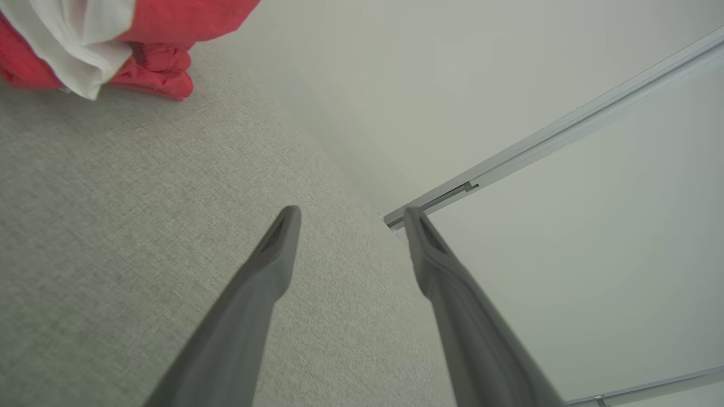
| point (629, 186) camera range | 0.666 m. |
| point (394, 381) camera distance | 0.262 m. |
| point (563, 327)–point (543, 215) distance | 0.451 m. |
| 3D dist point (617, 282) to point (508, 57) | 0.739 m. |
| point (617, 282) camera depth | 0.790 m. |
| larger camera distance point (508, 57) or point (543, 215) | Point (543, 215). |
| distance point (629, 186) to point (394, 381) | 0.781 m. |
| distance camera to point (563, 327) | 0.891 m. |
